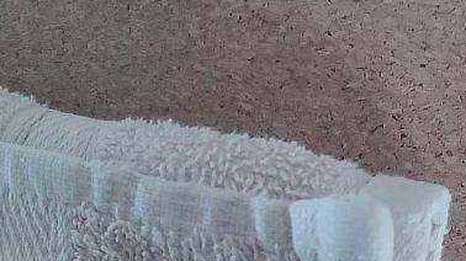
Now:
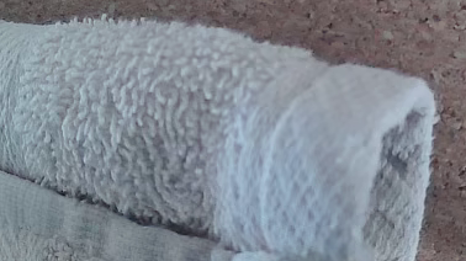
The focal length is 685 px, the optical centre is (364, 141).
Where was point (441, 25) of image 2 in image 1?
[453, 159]
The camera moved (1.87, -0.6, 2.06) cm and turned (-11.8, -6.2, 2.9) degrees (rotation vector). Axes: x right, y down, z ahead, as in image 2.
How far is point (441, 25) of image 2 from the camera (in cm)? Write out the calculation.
Match in image 1: (453, 159)
Lens distortion: small
With the camera's turn undone = (453, 159) rotated by (11.8, 6.2, -2.9) degrees = (529, 9)
Shift in x = 529 - 441 = 88 px
Pixels from centre = 529 - 364 = 165 px
Depth = (focal length · move right - pixels from centre · move ahead) / shift = (685 · 1.87 - 165 · 2.06) / 88 = (1280.95 - 339.9) / 88 = 941.05 / 88 = 10.7 cm
